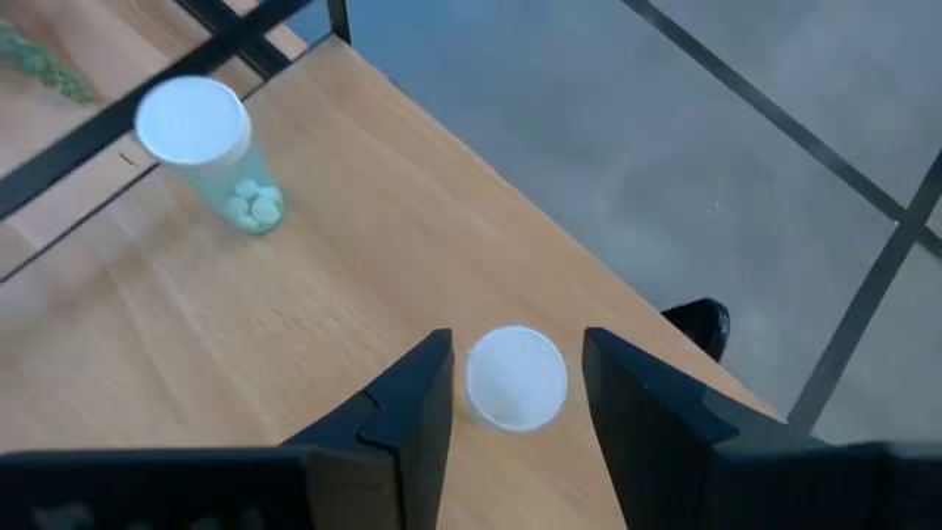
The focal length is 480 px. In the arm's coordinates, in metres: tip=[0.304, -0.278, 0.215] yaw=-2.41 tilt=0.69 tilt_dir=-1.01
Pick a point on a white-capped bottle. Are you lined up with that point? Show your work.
White-capped bottle: pixel (515, 377)
Going straight down, the gripper lands at: (514, 355)
Error right in the image ≈ 0.000 m
Error up in the image ≈ -0.006 m
Image right, in the arm's axes = (cos(yaw), sin(yaw)) = (cos(-2.41), sin(-2.41)) = (-0.744, -0.668)
Image up, in the arm's axes = (-sin(yaw), cos(yaw)) = (0.668, -0.744)
Move = error right × image right + error up × image up = 0.000 × (-0.744, -0.668) + (-0.006) × (0.668, -0.744) = (-0.004, 0.004) m
Target = tip + move = (0.304, -0.278) + (-0.004, 0.004) = (0.300, -0.274) m
Distance to move = √((-0.004)² + 0.004²) = 0.006 m
Lined up (within 0.02 m)? 0.006 < 0.02, so yes
